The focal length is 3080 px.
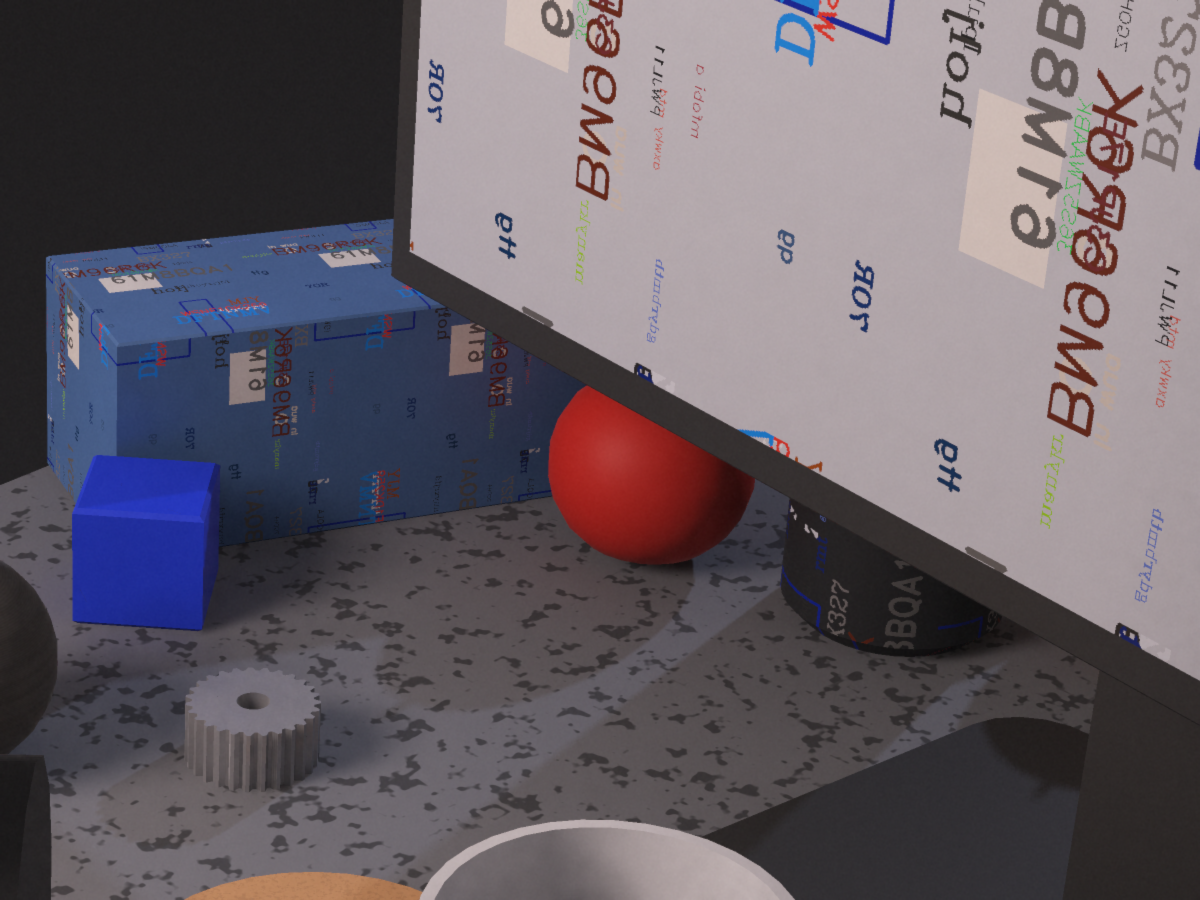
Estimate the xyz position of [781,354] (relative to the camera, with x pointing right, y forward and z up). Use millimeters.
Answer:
(47, 790, 24)

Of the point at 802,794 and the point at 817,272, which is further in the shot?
the point at 802,794

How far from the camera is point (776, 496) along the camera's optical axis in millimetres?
1005

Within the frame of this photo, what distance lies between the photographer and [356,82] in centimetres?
374.6

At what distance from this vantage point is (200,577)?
2.914 ft

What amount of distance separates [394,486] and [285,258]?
8.0 centimetres

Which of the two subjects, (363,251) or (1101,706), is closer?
(1101,706)

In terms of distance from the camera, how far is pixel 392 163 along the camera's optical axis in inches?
137.93

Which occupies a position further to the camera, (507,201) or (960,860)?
(507,201)

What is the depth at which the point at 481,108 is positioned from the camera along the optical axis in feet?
2.830

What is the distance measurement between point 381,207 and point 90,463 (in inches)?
96.55

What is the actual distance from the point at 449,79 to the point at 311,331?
9.9 centimetres

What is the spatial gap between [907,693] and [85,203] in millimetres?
2539

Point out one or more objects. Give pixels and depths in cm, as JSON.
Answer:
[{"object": "gear", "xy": [252, 729], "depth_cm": 81.7}]

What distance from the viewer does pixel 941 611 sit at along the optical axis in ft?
2.958

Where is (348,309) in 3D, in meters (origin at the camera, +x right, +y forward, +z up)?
(-0.076, 0.935, 0.043)

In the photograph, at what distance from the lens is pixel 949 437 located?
74.9 centimetres

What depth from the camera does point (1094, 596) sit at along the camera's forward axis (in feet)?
2.377
